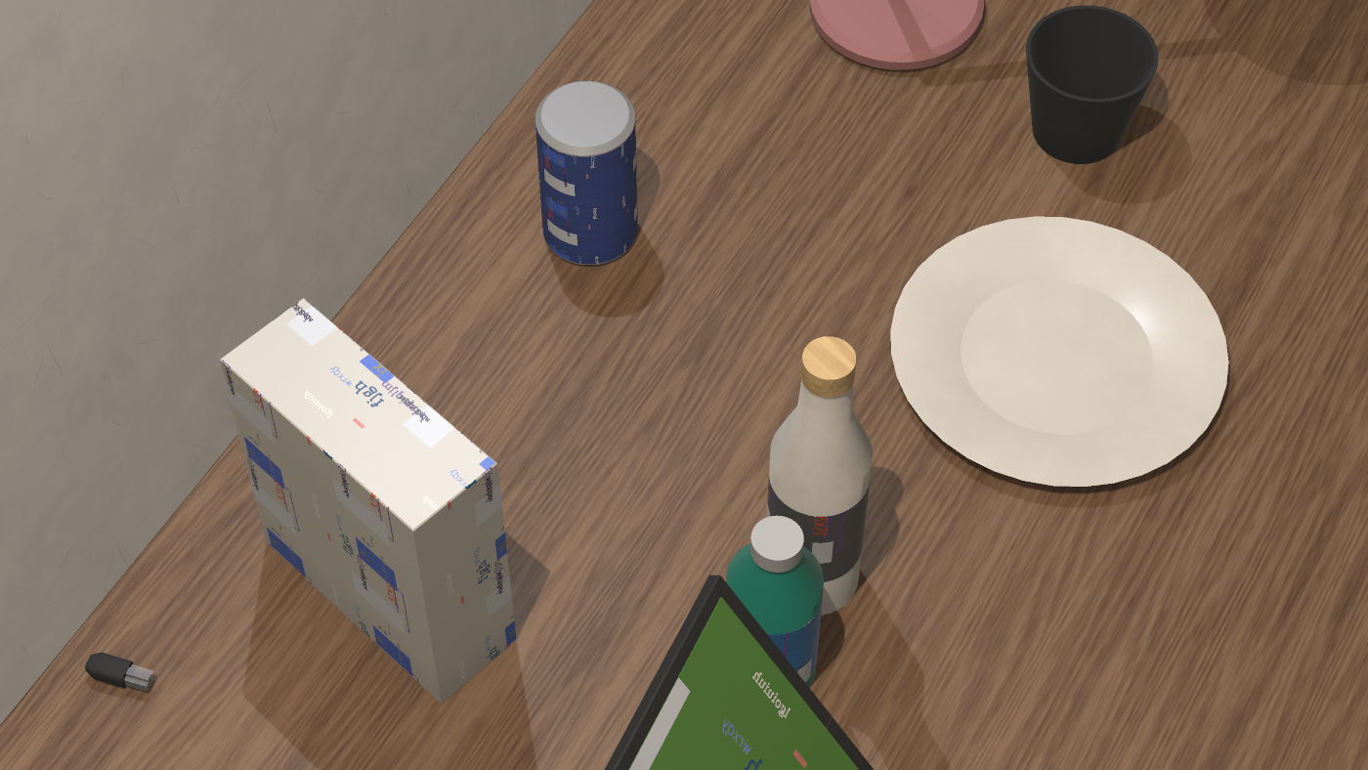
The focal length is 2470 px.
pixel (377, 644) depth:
1.53 meters
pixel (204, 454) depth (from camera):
2.37 meters
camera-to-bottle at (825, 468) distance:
1.42 meters
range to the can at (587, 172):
1.62 meters
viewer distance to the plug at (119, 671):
1.50 meters
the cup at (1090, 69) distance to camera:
1.77 meters
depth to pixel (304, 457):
1.41 meters
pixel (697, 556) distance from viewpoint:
1.57 meters
